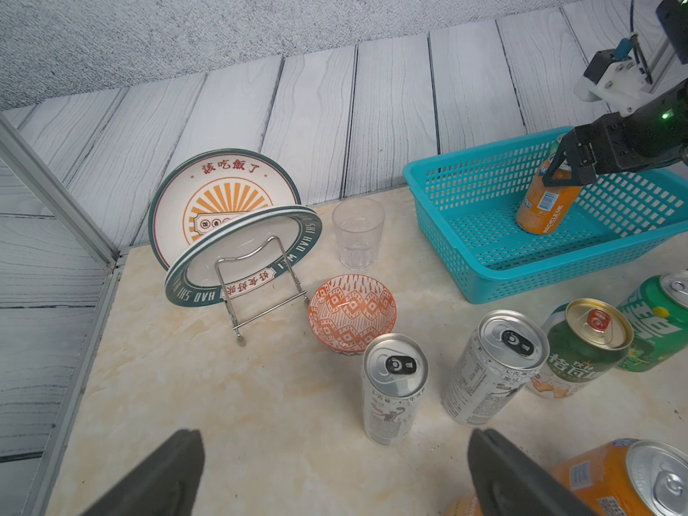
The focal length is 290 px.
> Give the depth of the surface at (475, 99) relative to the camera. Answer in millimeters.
589 millimeters
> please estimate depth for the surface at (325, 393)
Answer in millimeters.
357 millimeters
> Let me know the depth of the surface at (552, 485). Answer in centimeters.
6.8 centimeters
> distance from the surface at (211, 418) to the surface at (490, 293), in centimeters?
39.0 centimeters
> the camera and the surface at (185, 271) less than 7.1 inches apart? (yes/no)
no
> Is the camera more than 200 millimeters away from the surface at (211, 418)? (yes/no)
yes
